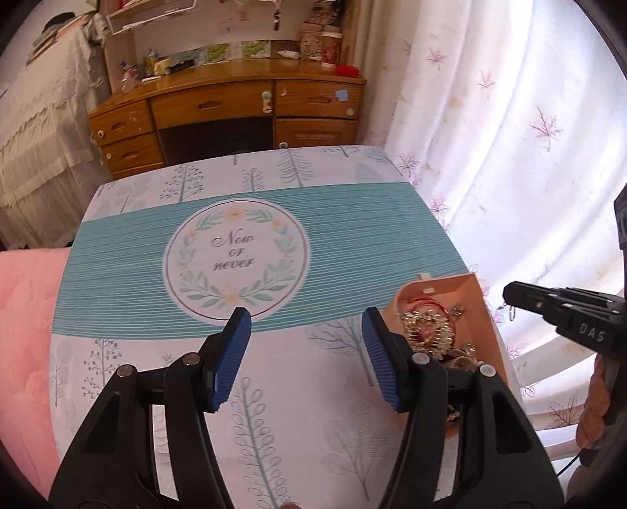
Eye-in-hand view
The surface at (331, 365) lies at roughly 9.2 inches from the camera.
The surface at (335, 81) and the surface at (119, 236) are 33.4 inches apart.
The estimated depth of the surface at (454, 89) from the camera is 14.2 inches.
From the lens, the surface at (284, 438) is about 7.1 inches away.
The distance from the surface at (331, 365) to the surface at (364, 416) is 2.7 inches.
